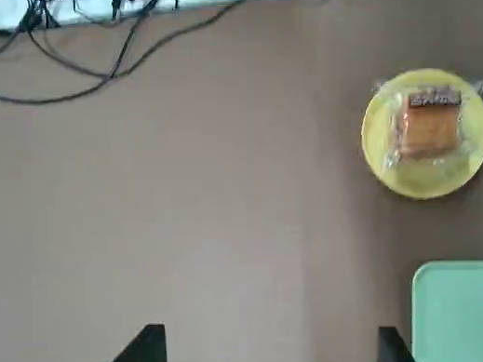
Prompt: how far should the hand go to the side and up or down to be in front of the yellow plate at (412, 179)
Measure in inches. Positive means left and down.
Response: (-7.1, -2.1)

Prompt: what's the forward distance to the yellow plate from the fingertips along the gripper's axis
Measure in inches.
Response: 15.7

